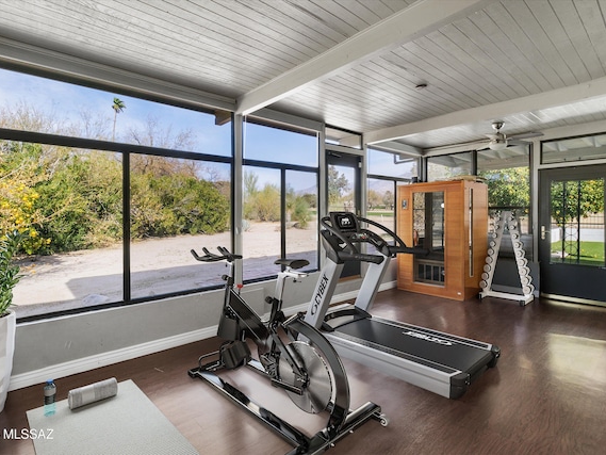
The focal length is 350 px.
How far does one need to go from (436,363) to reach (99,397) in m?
2.73

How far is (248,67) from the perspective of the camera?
135 inches

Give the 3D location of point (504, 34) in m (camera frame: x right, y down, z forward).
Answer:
(1.64, -1.57, 2.82)

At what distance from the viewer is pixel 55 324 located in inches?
122

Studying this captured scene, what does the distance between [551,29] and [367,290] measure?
2.94 m

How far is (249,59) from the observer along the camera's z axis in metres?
3.23

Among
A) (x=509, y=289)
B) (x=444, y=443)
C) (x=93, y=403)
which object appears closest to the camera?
(x=444, y=443)

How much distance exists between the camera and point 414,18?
7.86ft

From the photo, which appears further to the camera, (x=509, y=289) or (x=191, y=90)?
(x=509, y=289)

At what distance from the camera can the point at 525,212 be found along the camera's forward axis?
6231 millimetres

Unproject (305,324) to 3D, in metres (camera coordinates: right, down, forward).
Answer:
(0.01, 0.65, 2.32)

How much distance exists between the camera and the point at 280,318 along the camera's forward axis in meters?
2.69

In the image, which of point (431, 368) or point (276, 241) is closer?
point (431, 368)

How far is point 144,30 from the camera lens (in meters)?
2.73

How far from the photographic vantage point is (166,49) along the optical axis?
3.05m

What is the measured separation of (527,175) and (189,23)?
19.9 feet

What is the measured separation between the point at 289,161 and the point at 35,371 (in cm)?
373

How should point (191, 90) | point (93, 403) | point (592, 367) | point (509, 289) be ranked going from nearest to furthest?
point (93, 403) → point (592, 367) → point (191, 90) → point (509, 289)

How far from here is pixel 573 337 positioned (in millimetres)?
4043

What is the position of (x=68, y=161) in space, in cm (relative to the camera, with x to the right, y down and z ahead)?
(-222, -63, 326)

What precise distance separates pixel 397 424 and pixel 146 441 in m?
1.67

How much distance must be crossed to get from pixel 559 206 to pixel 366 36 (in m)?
5.03

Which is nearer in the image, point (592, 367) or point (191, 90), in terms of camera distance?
point (592, 367)
